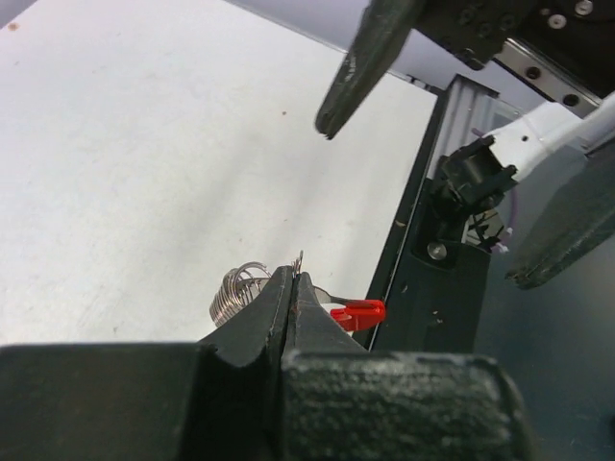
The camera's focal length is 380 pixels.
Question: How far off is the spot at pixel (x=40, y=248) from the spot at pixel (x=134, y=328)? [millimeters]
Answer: 162

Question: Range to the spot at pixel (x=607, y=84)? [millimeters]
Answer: 146

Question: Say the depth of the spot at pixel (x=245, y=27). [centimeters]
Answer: 70

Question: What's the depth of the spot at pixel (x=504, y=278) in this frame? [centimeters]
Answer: 58

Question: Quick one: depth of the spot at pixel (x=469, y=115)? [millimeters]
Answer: 701

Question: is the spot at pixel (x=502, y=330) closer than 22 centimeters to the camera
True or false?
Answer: False.

